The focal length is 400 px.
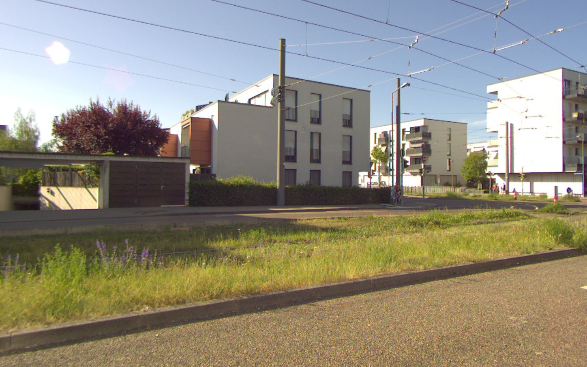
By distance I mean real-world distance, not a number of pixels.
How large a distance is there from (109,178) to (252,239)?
524 inches

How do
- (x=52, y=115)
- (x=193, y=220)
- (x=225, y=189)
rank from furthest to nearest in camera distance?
(x=52, y=115)
(x=225, y=189)
(x=193, y=220)

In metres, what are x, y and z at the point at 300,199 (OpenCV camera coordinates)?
(0.44, 0.99, 25.90)

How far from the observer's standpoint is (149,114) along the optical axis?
29012 mm

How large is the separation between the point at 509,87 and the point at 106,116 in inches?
2191

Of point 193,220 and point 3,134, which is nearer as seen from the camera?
point 193,220

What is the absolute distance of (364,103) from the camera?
33824mm

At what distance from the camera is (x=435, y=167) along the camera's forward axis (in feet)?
253

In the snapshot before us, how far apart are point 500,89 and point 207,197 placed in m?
54.1

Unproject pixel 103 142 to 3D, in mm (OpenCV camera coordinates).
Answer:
(-12762, -2608, 26516)

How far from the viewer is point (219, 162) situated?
87.9 feet

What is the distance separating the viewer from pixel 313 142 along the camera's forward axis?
102 feet

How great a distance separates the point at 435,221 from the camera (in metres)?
13.6

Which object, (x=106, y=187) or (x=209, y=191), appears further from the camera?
(x=209, y=191)

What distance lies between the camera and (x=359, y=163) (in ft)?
110

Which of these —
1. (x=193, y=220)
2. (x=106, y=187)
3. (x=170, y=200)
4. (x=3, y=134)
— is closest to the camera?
(x=193, y=220)

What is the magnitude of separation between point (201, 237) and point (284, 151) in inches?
796

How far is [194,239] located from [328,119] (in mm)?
23753

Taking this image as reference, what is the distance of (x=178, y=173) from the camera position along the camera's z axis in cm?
2175

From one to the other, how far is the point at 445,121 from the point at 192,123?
63.5 meters

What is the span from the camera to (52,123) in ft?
102

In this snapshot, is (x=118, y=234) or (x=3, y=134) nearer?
(x=118, y=234)

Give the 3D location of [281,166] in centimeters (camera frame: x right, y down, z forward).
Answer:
(-89, -120, 2934)
